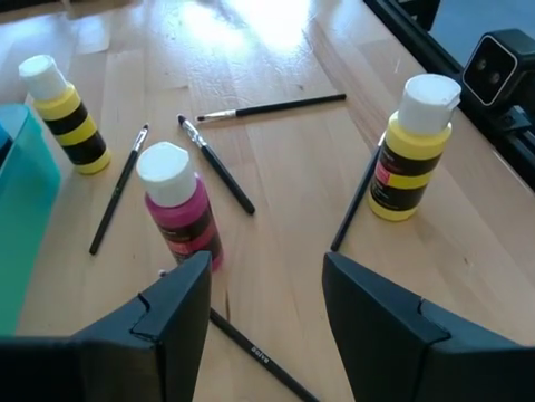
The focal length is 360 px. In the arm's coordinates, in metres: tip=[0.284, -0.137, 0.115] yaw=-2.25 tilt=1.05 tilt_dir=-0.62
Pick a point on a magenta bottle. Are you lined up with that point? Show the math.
Magenta bottle: at (177, 207)
Spot straight below the gripper: (272, 377)
Error right in the image ≈ -0.044 m
Error up in the image ≈ 0.065 m
Image right, in the arm's axes = (cos(yaw), sin(yaw)) = (cos(-2.25), sin(-2.25)) = (-0.628, -0.778)
Image up, in the arm's axes = (-sin(yaw), cos(yaw)) = (0.778, -0.628)
Move = error right * image right + error up * image up = -0.044 * (-0.628, -0.778) + 0.065 * (0.778, -0.628) = (0.078, -0.007) m
Goal = tip + move = (0.284, -0.137) + (0.078, -0.007) = (0.362, -0.144) m
Distance to move = sqrt(0.078^2 + (-0.007)^2) = 0.078 m
Lined up (within 0.02 m)? 0.078 >= 0.02, so no
